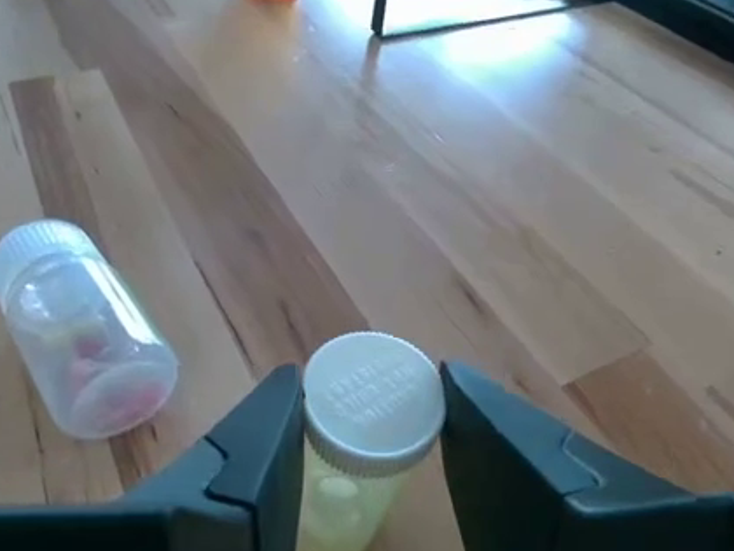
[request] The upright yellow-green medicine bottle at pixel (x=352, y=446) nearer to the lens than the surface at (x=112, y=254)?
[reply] Yes
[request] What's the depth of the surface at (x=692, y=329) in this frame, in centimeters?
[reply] 21.3 centimeters
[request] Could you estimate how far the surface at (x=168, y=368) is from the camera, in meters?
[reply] 0.146 meters
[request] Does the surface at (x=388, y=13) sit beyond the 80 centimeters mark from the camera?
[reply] No
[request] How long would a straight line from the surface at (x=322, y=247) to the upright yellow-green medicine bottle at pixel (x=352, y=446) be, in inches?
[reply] 5.1 inches
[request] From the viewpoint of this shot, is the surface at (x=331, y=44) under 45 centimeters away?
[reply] Yes
